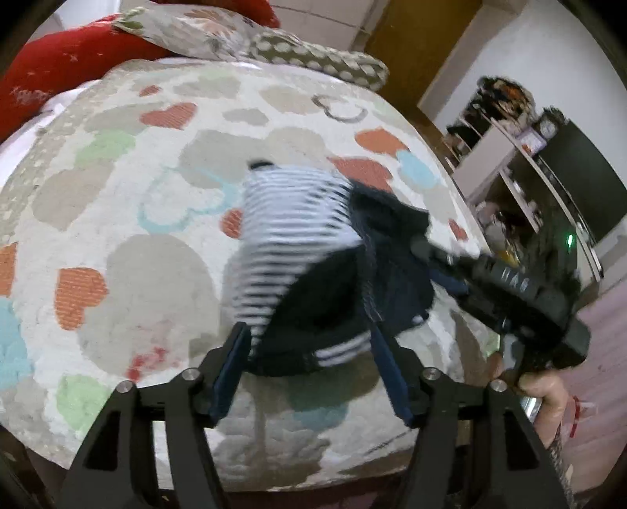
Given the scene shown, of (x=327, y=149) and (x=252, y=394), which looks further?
(x=327, y=149)

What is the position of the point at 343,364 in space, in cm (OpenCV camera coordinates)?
(2.4, 7.5, 16.6)

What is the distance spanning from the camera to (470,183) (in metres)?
1.328

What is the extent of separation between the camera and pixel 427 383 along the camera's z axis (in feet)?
0.222

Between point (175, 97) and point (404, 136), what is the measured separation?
434 millimetres

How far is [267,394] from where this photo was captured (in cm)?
14.2

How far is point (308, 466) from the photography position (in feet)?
0.428

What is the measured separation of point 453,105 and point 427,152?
2.491 meters

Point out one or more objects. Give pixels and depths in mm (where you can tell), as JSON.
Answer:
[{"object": "pants", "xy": [313, 266]}, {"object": "quilt", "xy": [117, 243], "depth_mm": 154}]

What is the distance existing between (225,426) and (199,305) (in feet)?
0.286

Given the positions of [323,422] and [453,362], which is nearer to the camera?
[323,422]

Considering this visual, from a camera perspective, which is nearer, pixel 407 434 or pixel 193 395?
pixel 193 395

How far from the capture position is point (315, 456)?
13.4cm

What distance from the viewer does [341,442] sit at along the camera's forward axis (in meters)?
0.143

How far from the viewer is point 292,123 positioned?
12.63 inches

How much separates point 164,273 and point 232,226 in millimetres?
71

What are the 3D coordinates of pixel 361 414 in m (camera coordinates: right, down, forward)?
(0.038, 0.115, 0.154)

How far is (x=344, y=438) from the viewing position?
5.67 inches
